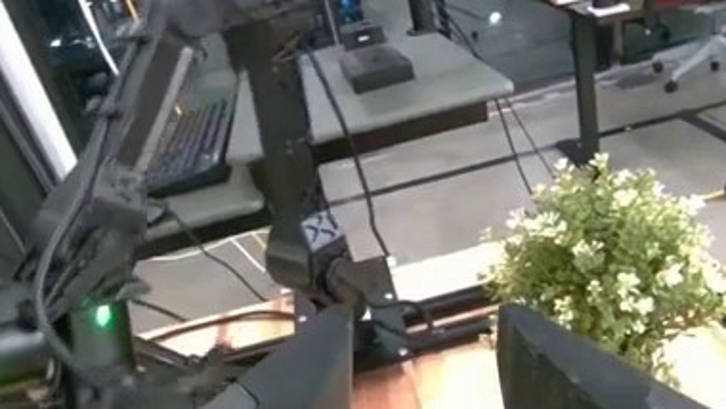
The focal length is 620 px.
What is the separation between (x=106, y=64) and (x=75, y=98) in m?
0.279

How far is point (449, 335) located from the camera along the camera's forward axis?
0.657m

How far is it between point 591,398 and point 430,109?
2.974ft

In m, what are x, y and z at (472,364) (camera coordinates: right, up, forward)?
(0.112, -0.163, 0.625)

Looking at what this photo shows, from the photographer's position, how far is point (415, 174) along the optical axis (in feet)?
10.071

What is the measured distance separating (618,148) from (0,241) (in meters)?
2.907

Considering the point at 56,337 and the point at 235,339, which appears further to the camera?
the point at 235,339

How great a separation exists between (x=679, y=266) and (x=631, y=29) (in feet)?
11.294

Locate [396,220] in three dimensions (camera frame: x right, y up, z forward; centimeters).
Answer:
(14.8, -7.3, 271.5)

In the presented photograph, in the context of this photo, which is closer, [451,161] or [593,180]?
[593,180]

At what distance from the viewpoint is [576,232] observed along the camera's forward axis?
450 mm

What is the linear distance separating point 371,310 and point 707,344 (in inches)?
13.09

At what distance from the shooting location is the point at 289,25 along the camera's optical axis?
0.510 meters

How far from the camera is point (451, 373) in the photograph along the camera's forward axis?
24.47 inches

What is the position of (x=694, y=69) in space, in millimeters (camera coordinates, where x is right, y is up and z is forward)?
(1836, 744, 3394)

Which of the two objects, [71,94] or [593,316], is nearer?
[593,316]

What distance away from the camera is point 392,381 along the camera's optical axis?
632 mm

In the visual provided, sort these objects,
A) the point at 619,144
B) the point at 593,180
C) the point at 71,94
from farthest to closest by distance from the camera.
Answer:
1. the point at 71,94
2. the point at 619,144
3. the point at 593,180

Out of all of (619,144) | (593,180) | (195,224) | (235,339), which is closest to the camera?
(593,180)

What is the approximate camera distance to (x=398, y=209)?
2.819m

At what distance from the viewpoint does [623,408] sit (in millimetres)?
66

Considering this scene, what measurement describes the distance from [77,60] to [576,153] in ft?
8.742

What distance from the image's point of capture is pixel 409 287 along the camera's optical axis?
0.761 metres
